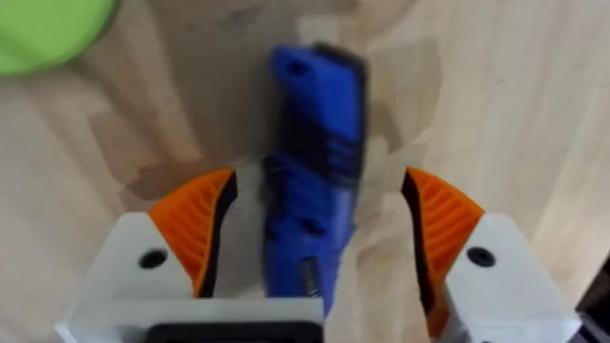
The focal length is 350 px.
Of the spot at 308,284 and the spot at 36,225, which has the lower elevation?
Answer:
spot at 36,225
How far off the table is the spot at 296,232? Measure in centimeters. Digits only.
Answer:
3.8
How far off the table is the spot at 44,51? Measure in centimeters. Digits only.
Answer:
2.0
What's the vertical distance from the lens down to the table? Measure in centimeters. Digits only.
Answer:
15.5
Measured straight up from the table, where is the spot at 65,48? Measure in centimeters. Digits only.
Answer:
2.0
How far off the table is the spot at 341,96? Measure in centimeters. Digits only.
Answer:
3.9
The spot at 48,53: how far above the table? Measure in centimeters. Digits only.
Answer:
2.0
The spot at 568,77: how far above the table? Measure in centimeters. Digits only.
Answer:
0.0
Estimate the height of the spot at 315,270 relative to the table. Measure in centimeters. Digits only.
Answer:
4.6
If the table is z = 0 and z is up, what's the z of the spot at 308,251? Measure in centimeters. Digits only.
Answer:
4.3
